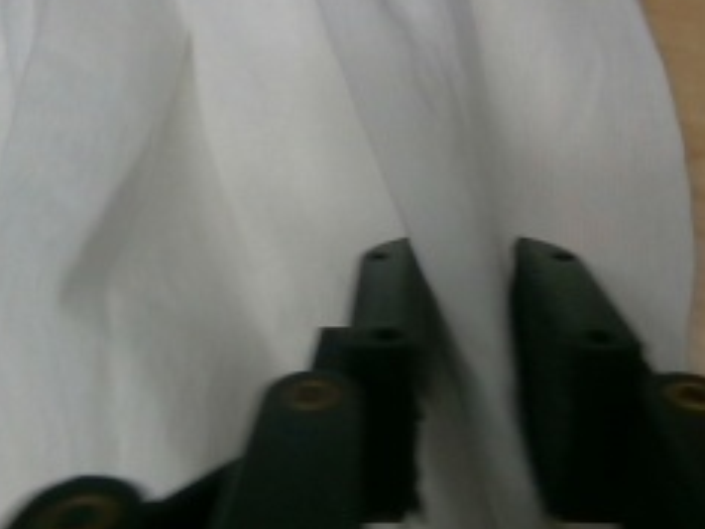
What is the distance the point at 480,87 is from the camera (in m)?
0.115

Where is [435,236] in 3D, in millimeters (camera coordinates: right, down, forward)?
(13, -4, 98)

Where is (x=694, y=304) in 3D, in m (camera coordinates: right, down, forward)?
(0.052, 0.006, 0.095)

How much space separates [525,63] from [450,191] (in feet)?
0.103

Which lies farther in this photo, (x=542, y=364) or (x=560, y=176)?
(x=560, y=176)

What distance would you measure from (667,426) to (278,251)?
71mm

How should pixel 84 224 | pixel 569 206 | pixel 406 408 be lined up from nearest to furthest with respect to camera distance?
1. pixel 406 408
2. pixel 569 206
3. pixel 84 224

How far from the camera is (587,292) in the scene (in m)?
0.080

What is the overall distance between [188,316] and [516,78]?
7.1 centimetres

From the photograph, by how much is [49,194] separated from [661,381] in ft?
0.386

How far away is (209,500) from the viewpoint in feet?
0.223

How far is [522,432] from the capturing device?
0.084 m

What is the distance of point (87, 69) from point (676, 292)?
13.0cm

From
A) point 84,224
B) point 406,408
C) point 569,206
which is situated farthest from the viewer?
point 84,224

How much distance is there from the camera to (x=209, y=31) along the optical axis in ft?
0.483

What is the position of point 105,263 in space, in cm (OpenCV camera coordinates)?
(-4.5, 0.0, 12.2)

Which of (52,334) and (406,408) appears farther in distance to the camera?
(52,334)

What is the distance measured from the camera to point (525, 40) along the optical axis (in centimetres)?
11.7

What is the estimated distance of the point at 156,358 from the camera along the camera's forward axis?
10.8cm

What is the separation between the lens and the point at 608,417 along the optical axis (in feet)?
0.229

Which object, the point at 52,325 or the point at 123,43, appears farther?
the point at 123,43

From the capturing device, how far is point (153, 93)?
141 millimetres

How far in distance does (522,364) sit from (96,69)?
0.379 feet
